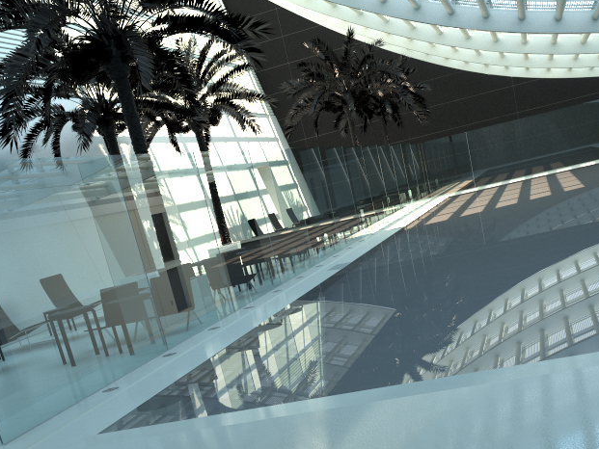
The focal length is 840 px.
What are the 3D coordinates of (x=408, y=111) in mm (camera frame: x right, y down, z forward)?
(5433, -5434, 44181)

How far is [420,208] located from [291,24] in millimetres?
14292

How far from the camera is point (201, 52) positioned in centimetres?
2580

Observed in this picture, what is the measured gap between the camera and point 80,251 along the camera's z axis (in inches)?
403

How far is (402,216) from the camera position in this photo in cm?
3236

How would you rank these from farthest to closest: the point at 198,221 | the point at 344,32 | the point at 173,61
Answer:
1. the point at 344,32
2. the point at 173,61
3. the point at 198,221

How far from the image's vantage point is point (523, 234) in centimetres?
1639

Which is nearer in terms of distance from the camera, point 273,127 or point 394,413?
point 394,413

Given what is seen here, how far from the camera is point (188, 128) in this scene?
27679 millimetres

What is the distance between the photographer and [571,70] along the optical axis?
41.5m

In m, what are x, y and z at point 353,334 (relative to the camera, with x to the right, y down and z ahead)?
(0.62, 1.25, 9.78)

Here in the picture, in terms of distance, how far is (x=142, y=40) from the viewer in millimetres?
13880

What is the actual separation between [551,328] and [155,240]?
6308 millimetres

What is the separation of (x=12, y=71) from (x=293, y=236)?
688 cm

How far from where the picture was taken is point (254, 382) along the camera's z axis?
834 centimetres

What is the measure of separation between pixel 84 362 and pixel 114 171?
2.92m

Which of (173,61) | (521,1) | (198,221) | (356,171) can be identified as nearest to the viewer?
(198,221)

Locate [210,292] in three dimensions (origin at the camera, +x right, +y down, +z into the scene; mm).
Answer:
(-1417, 1071, 13635)

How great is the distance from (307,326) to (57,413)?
3.66 m

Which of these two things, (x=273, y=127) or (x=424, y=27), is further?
(x=273, y=127)

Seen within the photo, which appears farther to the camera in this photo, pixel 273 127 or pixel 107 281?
pixel 273 127

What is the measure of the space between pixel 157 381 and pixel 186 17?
314 inches

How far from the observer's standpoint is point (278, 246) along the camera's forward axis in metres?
17.5
